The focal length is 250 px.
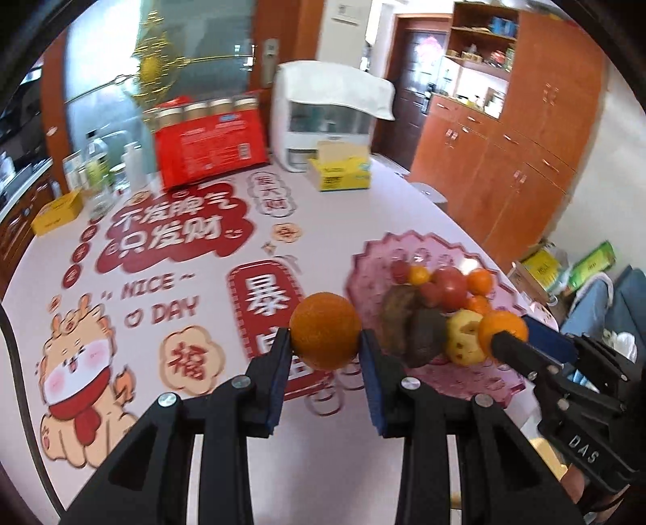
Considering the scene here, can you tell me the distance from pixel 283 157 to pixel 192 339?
0.485 m

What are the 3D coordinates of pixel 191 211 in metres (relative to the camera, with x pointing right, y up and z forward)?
(-0.266, 0.129, 0.447)

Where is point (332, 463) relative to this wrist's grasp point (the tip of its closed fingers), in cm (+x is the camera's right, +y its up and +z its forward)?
(1.1, -15.3, 6.3)

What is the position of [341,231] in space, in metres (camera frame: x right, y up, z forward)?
(0.037, 0.078, 0.452)

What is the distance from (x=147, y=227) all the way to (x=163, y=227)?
40mm

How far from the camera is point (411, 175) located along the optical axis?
84.38 inches

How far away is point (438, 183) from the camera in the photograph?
74.19 inches

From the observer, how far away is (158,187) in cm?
50.7

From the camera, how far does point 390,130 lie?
285.0cm

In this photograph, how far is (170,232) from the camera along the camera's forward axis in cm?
39.5

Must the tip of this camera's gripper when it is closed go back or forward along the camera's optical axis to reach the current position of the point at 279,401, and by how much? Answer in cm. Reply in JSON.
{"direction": "back", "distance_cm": 5.1}

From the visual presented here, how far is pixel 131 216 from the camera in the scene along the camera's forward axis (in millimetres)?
417

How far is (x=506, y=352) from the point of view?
110mm

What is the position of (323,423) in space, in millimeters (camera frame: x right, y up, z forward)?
(2, -155, 224)

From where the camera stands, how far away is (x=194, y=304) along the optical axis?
0.301 metres

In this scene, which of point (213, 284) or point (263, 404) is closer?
point (263, 404)

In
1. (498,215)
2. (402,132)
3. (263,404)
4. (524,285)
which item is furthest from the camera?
(402,132)

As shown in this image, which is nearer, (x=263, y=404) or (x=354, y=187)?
(x=263, y=404)

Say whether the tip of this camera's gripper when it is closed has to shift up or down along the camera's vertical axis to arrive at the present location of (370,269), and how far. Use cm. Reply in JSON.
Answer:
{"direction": "up", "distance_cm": 4.0}

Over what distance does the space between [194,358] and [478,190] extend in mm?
2006

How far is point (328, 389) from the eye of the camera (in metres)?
0.251

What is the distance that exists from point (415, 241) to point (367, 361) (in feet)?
0.994

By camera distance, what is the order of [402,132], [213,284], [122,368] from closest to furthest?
1. [122,368]
2. [213,284]
3. [402,132]

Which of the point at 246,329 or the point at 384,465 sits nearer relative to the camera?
the point at 384,465

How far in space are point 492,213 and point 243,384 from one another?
196.6 cm

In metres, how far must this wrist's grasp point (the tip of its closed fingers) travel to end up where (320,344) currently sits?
0.021

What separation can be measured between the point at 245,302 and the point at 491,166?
1.887 metres
